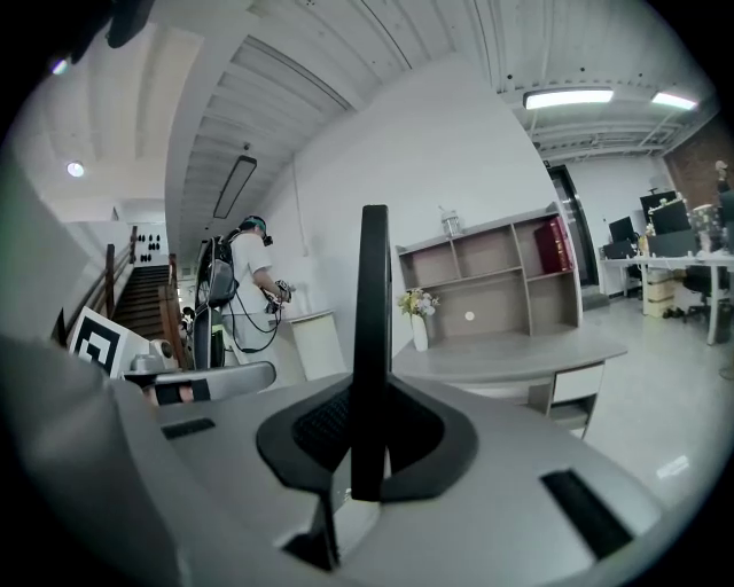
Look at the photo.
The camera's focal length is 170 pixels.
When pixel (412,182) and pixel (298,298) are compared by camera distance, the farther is pixel (298,298).
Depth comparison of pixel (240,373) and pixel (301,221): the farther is pixel (301,221).
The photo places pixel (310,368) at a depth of 1.07m.
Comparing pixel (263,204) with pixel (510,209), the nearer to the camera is pixel (510,209).
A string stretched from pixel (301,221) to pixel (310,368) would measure 1.41m.
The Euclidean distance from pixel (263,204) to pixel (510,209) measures 2.86m.
